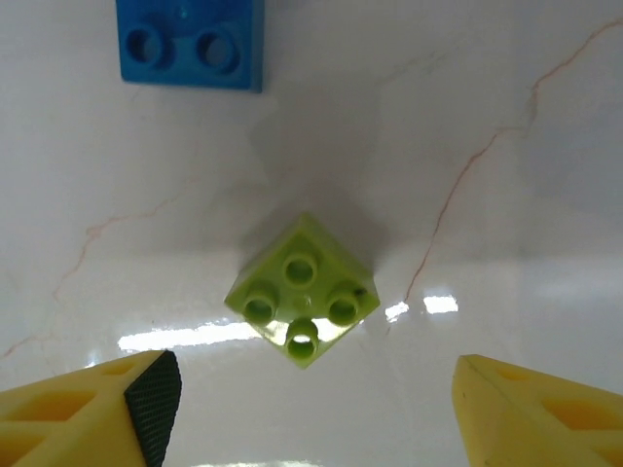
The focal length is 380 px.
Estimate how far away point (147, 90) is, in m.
0.109
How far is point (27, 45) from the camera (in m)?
0.107
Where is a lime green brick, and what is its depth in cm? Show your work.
Location: (304, 290)
Endpoints: (262, 336), (347, 251)
Size in the image = sqrt((347 - 262)^2 + (336 - 251)^2) = 120 px
Physical size ≈ 3.4 cm
Distance from the camera = focal length * physical size / size in the image = 380 * 3.4 / 120 = 10.8 cm
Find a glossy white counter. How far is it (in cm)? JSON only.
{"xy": [506, 117], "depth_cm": 10.7}
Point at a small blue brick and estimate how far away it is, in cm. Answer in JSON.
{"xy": [190, 44], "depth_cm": 8.8}
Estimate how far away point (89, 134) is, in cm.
11.4
